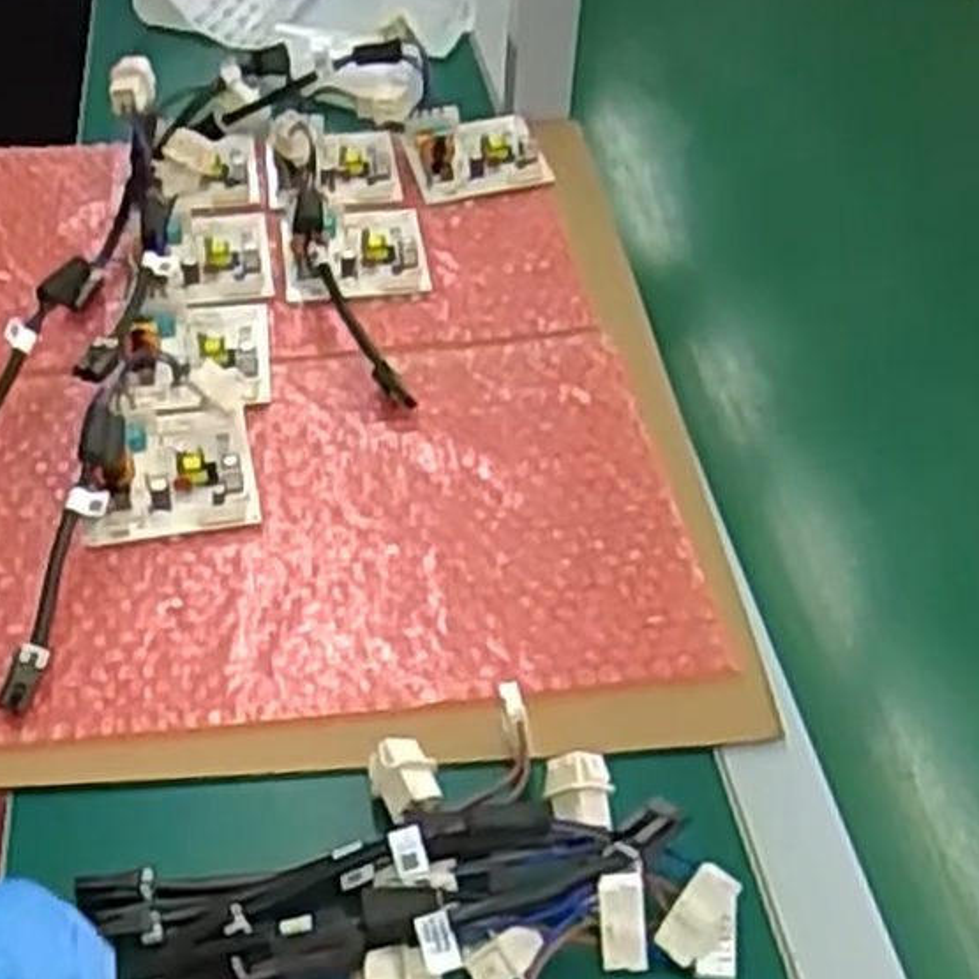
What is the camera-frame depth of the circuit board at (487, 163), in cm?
90.4
